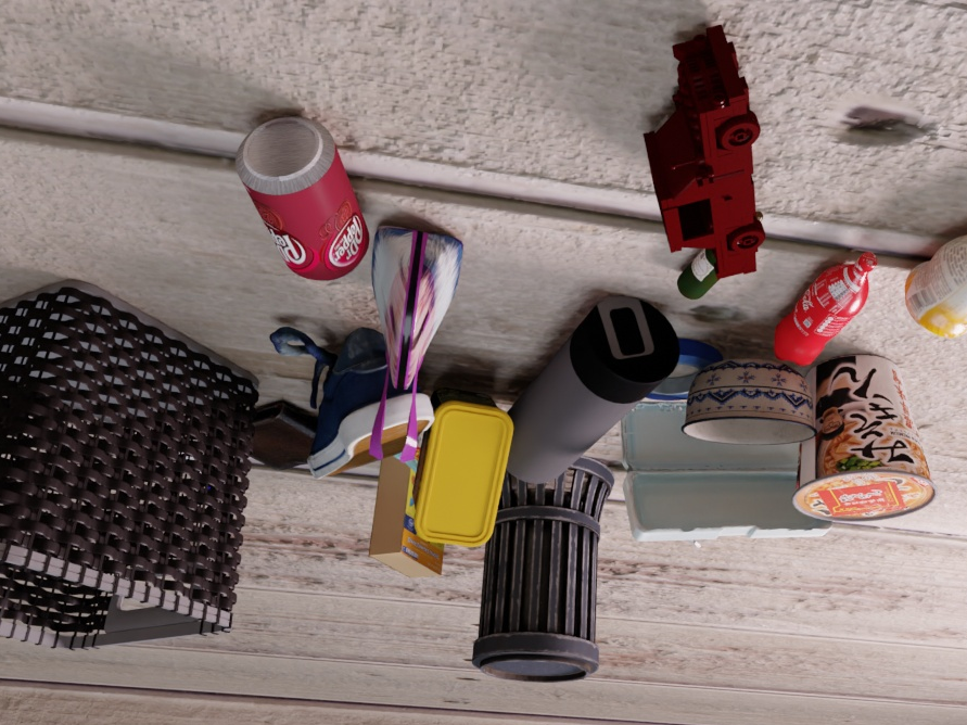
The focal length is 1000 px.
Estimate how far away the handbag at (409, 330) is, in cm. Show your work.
Edge pixels: (418, 230), (381, 459)
Real size across the view ≈ 17.3 cm
Size in the image = √((418 - 381)² + (459 - 230)²) = 232 px
Depth = focal length × real size / size in the image = 1000 × 17.3 / 232 = 74.6 cm
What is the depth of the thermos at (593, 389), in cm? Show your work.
Edge pixels: (506, 472), (664, 314)
Real size across the view ≈ 20.0 cm
Size in the image = √((664 - 506)² + (472 - 314)²) = 223 px
Depth = focal length × real size / size in the image = 1000 × 20.0 / 223 = 89.7 cm
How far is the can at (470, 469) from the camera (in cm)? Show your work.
Edge pixels: (478, 394), (449, 545)
Real size across the view ≈ 14.7 cm
Size in the image = √((478 - 449)² + (545 - 394)²) = 154 px
Depth = focal length × real size / size in the image = 1000 × 14.7 / 154 = 95.5 cm
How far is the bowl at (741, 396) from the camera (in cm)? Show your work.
Edge pixels: (687, 401), (814, 401)
Real size across the view ≈ 11.1 cm
Size in the image = 814 - 687 = 127 px
Depth = focal length × real size / size in the image = 1000 × 11.1 / 127 = 87.4 cm
